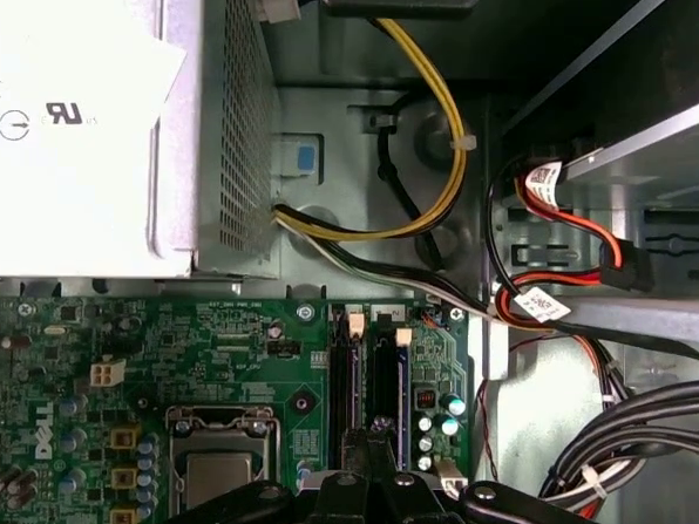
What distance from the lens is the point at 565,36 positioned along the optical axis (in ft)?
0.599

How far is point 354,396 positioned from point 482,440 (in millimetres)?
73

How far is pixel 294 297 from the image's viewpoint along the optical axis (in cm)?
23.1

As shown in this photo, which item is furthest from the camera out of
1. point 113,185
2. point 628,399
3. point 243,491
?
point 628,399

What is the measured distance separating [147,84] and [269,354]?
0.158 metres

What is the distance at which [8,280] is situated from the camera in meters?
0.221

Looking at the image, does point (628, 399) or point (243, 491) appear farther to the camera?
point (628, 399)

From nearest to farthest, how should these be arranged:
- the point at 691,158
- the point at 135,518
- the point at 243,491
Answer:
the point at 243,491 → the point at 691,158 → the point at 135,518

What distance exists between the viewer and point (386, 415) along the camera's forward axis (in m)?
0.211

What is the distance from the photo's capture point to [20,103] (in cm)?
8.1

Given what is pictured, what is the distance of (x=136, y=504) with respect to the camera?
0.211 meters

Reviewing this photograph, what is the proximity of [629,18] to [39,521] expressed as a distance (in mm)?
307

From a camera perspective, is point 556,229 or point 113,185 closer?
point 113,185

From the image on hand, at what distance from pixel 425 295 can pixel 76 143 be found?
0.174 m

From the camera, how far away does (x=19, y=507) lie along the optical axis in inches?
8.21

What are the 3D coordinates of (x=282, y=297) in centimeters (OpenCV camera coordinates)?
(-3.4, 1.8, 23.1)

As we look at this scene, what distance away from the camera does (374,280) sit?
0.219m

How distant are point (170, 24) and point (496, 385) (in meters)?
0.218

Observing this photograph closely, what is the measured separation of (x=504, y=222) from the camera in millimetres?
235

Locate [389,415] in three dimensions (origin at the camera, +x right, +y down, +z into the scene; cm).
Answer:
(1.8, 7.0, 21.1)

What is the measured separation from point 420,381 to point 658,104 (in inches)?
5.81

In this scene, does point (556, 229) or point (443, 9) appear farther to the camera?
point (556, 229)

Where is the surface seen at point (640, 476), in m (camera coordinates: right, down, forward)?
(0.154, 0.113, 0.245)
